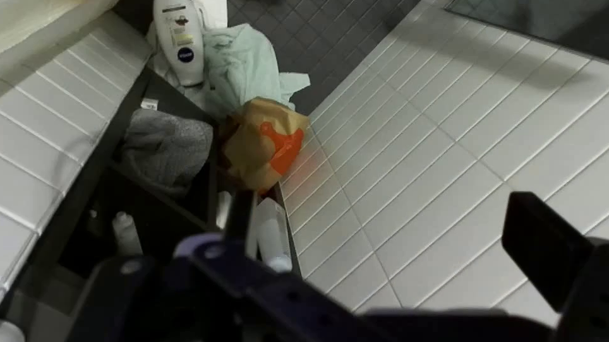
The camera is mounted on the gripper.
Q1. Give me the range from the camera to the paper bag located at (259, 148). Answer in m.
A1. 1.050 m.

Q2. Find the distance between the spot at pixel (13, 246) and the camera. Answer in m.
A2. 0.391 m.

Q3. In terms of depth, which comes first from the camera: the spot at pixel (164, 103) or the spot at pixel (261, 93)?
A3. The spot at pixel (164, 103).

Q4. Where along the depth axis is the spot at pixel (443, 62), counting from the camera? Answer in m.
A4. 1.022 m.

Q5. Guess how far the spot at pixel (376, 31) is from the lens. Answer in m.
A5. 1.297 m.

